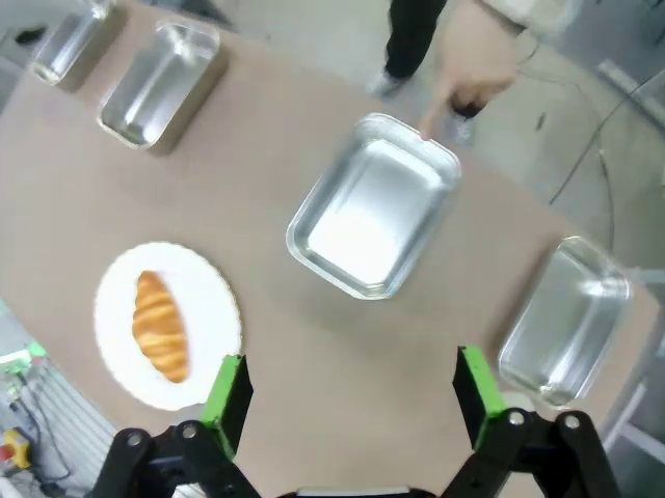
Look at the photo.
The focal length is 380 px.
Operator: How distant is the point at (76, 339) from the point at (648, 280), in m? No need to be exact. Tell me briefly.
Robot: It comes to 1.30 m.
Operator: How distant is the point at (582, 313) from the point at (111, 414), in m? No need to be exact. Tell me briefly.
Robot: It comes to 0.68 m.
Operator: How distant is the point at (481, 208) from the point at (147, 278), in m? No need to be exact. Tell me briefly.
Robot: It comes to 0.43 m.
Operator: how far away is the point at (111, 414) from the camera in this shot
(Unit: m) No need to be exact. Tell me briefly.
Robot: I'd say 0.47 m.
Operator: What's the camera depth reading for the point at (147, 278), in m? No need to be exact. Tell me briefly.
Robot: The camera is 0.44 m from the point at (147, 278).
